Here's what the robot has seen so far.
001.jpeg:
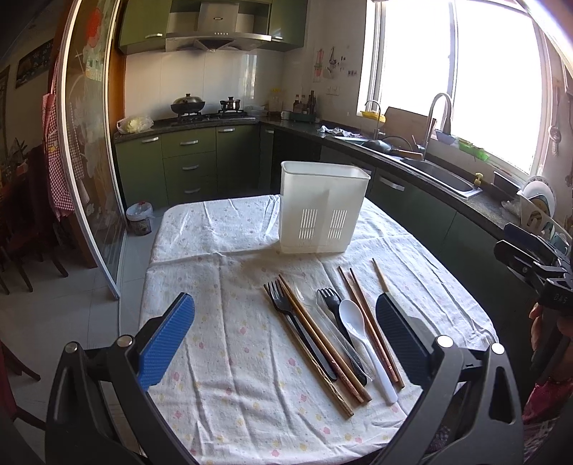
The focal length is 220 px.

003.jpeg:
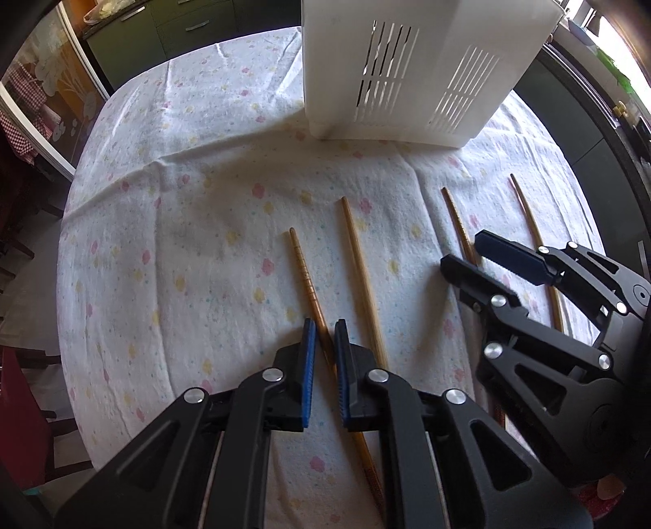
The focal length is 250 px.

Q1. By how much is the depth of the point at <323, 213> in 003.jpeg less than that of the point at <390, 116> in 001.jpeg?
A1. 109.0 centimetres

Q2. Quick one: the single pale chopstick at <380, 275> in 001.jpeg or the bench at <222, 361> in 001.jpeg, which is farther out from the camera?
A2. the single pale chopstick

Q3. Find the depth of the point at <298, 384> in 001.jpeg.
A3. ~21.1 centimetres

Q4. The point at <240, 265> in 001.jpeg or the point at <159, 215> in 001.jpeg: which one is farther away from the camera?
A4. the point at <159, 215> in 001.jpeg

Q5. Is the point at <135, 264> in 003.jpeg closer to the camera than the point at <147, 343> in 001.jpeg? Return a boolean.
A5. false

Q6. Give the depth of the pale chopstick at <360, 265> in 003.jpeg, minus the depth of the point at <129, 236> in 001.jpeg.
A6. -136.0 centimetres

